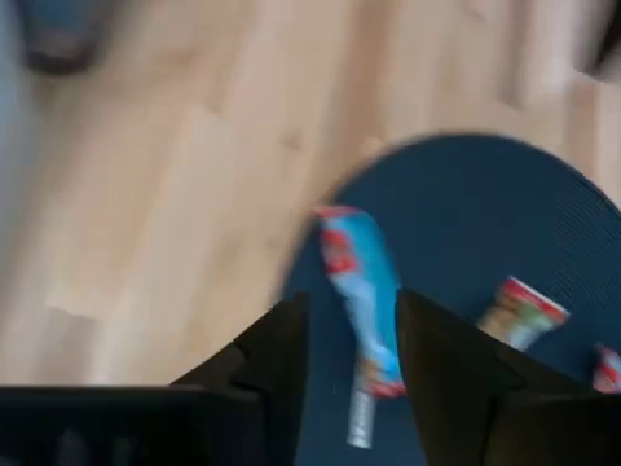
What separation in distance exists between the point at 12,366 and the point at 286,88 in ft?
0.79

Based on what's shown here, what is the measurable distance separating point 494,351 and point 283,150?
0.24 m

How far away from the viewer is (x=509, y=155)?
0.35 metres

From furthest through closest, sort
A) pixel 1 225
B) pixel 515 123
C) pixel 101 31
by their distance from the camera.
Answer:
pixel 515 123 → pixel 101 31 → pixel 1 225

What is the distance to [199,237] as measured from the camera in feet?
0.87

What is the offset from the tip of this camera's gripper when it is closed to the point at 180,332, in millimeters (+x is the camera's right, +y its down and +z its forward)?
(-89, 39, 141)

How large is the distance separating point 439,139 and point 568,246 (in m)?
0.15

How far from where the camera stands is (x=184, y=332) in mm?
250

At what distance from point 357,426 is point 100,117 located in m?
0.25

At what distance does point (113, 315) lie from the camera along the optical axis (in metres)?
0.24

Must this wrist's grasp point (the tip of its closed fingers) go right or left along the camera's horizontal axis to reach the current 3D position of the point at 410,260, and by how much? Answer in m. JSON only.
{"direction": "right", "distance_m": 0.061}

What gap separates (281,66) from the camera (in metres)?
0.31

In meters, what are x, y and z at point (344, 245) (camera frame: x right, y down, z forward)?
(0.023, 0.008, 0.276)

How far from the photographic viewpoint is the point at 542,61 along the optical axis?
0.39 meters

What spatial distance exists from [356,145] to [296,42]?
0.09 m

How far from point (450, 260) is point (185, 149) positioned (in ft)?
0.67

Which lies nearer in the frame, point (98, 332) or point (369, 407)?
point (98, 332)

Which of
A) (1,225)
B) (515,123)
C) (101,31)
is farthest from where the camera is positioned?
(515,123)

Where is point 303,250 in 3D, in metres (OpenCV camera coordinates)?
(-0.005, 0.012, 0.282)

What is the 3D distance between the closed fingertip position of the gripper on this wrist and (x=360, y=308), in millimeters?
160

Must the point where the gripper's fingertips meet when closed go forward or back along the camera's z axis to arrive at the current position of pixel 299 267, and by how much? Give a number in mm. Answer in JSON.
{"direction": "forward", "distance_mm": 170}

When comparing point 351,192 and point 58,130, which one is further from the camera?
point 351,192

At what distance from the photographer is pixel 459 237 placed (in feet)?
1.05

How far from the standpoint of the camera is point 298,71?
1.025ft

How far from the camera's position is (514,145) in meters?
0.36

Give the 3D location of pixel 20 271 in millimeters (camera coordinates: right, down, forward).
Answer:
(-161, 21, 233)

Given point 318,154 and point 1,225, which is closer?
point 1,225
